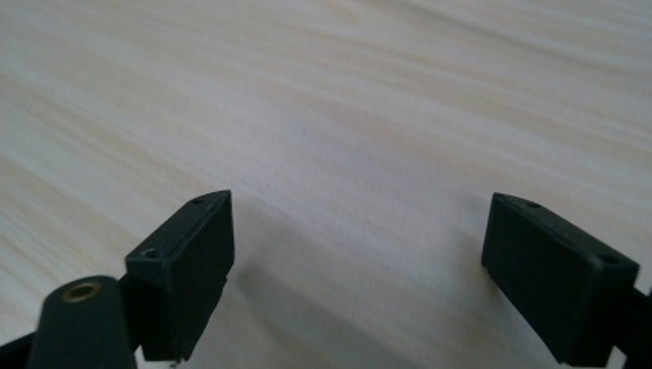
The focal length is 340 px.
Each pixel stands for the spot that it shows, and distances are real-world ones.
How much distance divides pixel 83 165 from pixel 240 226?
0.07m

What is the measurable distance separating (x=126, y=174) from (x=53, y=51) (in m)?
0.09

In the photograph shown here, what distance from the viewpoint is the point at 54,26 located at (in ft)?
0.55

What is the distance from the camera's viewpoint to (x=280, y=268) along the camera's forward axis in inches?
4.19

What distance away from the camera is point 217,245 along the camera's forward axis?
80mm

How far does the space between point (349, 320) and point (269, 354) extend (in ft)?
0.08

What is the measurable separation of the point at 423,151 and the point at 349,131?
2.8 centimetres

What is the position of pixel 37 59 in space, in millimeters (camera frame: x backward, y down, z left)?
(-156, -59, 135)

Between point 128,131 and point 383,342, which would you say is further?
point 128,131

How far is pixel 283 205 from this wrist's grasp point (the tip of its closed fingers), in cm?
2.3

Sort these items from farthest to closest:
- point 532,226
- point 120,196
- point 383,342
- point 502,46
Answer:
point 502,46 > point 120,196 > point 383,342 > point 532,226

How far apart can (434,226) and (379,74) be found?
0.226ft

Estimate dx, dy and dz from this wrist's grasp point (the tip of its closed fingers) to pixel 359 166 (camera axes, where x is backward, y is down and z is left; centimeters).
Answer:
(-0.8, -1.3, -0.3)

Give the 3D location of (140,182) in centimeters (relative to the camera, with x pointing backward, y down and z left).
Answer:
(-12.2, -0.1, 6.8)

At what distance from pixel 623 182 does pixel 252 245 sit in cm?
12.7

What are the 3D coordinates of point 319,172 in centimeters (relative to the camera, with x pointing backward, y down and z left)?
(-12.0, -0.4, 0.2)

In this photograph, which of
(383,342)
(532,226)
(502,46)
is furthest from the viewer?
(502,46)

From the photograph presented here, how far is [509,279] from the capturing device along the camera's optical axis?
80 millimetres

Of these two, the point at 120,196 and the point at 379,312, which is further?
the point at 120,196

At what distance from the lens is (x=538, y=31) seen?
14.9cm

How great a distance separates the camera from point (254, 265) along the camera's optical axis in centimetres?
10.7

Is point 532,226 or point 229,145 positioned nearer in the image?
point 532,226

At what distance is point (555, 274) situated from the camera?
6.7 centimetres

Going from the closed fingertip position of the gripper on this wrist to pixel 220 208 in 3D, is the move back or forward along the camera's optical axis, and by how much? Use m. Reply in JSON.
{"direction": "back", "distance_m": 0.030}

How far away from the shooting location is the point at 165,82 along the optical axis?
0.14 meters

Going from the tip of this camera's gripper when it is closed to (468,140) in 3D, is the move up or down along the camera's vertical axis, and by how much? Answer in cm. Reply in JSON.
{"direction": "up", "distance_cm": 2.3}

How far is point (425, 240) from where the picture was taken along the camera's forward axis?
0.353 feet
